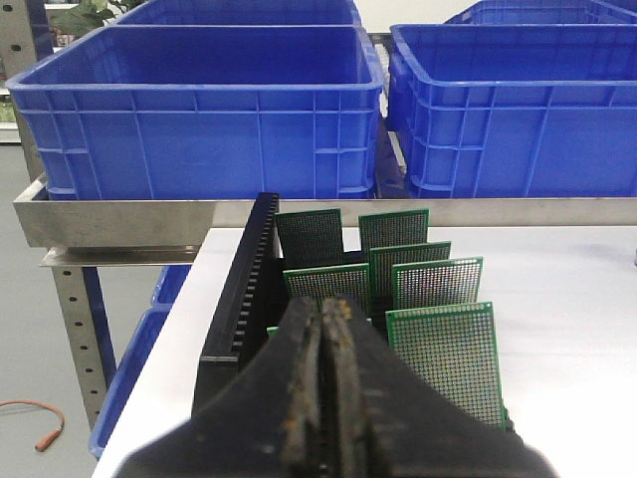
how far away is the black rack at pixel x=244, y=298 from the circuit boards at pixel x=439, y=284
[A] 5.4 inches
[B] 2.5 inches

A

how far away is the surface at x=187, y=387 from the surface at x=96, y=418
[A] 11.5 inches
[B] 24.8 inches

B

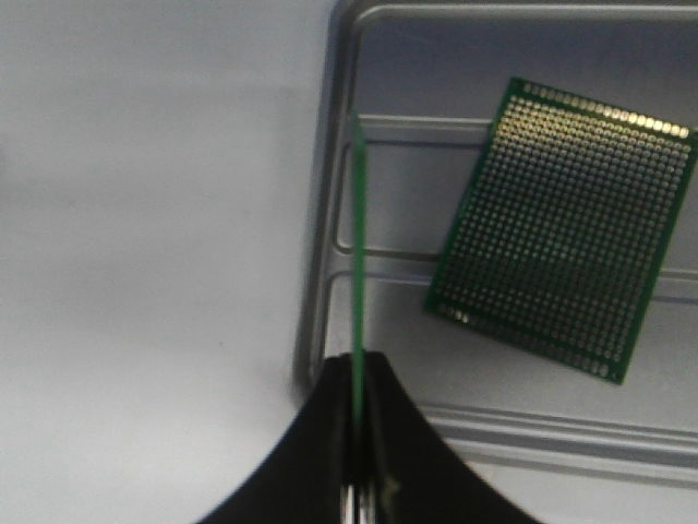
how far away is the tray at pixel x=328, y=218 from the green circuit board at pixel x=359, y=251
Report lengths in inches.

0.6 inches

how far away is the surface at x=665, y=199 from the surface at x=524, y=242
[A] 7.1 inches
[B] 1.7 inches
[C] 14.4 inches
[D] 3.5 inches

B

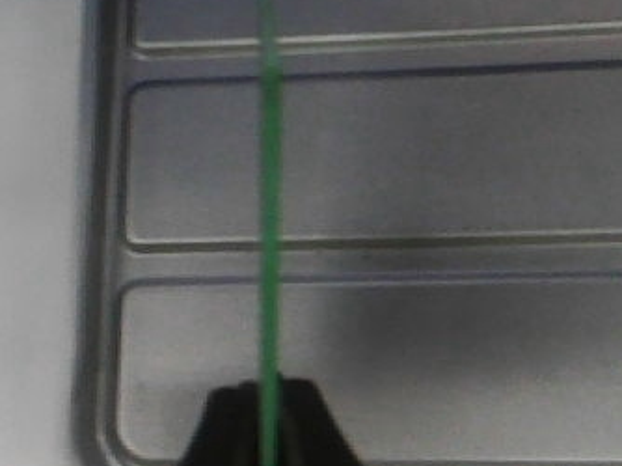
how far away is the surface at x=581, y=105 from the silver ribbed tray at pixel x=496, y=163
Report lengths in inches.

0.8 inches

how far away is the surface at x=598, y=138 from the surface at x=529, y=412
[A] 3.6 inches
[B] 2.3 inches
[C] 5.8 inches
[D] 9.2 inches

B

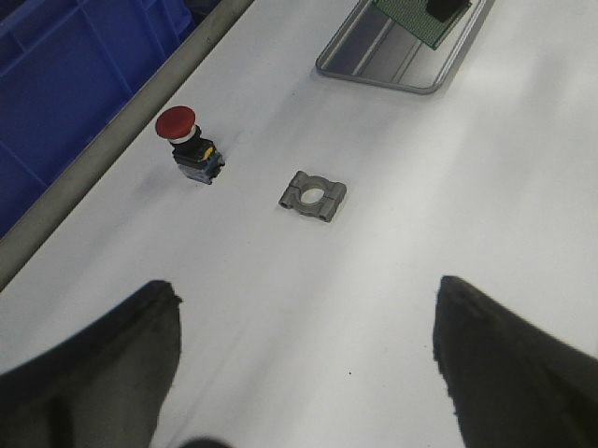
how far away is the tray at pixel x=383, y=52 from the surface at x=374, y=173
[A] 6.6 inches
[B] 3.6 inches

A

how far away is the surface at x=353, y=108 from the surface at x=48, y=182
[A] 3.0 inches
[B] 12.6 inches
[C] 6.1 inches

B

